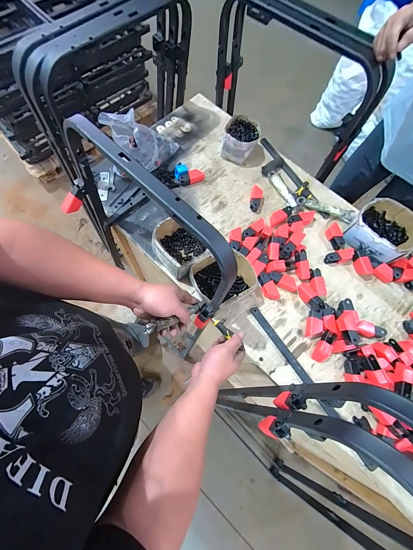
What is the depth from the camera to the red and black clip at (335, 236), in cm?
71.3
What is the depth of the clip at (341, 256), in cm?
69.4
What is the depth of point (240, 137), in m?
0.761
